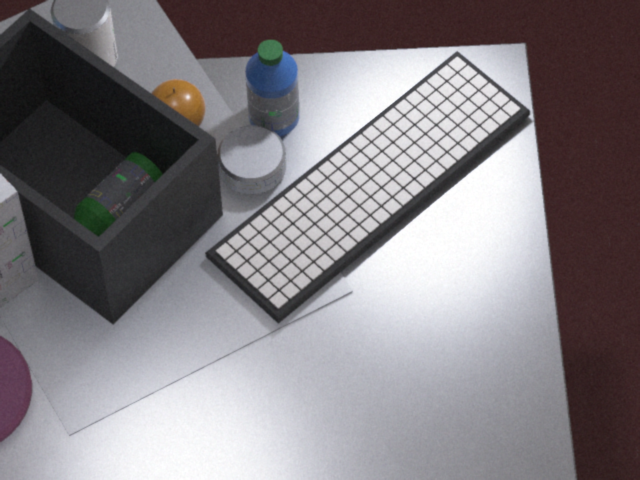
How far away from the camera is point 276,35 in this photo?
3.726 metres

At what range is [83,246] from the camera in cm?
261.3

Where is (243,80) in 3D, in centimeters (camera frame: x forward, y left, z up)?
(292.1, 9.8, 20.4)

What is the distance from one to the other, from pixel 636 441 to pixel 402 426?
77.0 cm

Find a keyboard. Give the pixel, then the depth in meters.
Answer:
[366,186], 2.811 meters

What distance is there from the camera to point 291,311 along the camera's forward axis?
273.4 centimetres

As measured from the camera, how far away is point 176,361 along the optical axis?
2.708 m

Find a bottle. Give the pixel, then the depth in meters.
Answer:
[272, 89], 2.790 meters

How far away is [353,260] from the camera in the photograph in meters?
2.770

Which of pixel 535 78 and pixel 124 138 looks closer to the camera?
pixel 124 138

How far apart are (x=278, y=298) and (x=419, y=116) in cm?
31.4

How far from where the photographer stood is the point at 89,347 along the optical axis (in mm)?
2719

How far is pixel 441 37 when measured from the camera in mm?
3718

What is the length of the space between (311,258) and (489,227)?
22.5 cm

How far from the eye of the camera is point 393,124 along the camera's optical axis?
286.2 cm

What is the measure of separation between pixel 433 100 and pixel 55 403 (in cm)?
61.5

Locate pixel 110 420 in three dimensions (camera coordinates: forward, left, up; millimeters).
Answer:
(2671, 245, -211)
